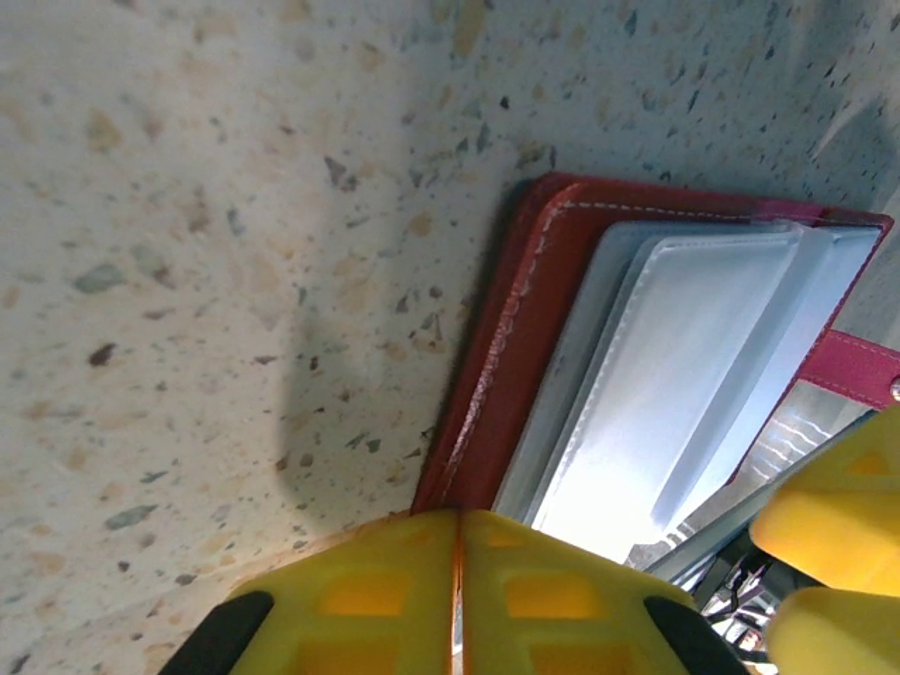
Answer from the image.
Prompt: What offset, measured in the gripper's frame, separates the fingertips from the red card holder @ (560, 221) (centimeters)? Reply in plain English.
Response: The fingertips will meet the red card holder after a gripper-frame move of 1.2 cm to the right, 5.5 cm up and 0.0 cm back.

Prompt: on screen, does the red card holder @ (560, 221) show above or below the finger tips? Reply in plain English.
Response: The red card holder @ (560, 221) appears above the finger tips in the image.

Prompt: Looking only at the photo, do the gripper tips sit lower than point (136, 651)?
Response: No.

